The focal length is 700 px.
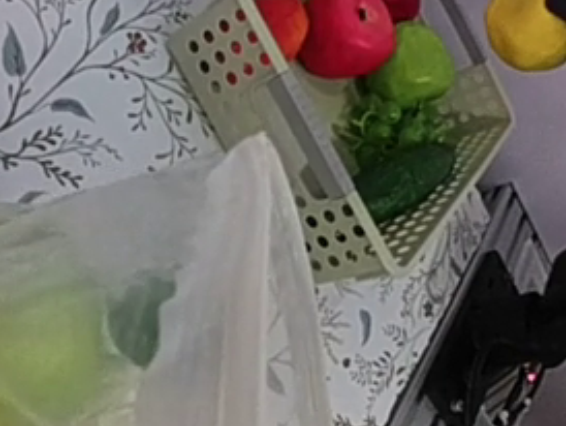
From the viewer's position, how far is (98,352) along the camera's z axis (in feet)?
0.807

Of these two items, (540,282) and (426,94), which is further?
(540,282)

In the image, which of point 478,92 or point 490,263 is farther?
point 490,263

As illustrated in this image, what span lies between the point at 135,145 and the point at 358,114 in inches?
8.61

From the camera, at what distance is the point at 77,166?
14.82 inches

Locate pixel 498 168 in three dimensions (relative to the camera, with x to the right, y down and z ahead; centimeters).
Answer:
(24.3, -4.9, 76.8)

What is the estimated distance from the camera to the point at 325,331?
48.3 cm

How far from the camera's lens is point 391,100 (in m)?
0.563

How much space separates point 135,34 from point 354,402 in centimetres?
29.2

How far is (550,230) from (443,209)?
35.3cm

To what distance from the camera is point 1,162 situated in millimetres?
341

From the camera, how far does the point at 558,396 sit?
73.2 centimetres

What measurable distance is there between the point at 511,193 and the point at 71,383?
0.629 meters

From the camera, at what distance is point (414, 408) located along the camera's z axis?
537 mm

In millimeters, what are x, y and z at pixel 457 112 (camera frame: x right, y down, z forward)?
(164, -93, 643)

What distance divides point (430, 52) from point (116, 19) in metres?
0.265

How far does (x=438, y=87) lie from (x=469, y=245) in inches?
6.97

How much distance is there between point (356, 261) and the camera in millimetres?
438

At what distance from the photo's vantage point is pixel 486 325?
0.591m

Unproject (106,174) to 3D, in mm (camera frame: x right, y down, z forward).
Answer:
(-100, -21, 389)

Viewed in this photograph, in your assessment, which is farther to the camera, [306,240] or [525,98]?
[525,98]

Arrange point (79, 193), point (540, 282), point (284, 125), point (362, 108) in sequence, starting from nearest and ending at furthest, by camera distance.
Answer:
point (79, 193), point (284, 125), point (362, 108), point (540, 282)

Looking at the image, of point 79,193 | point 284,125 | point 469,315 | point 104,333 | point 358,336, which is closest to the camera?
point 104,333
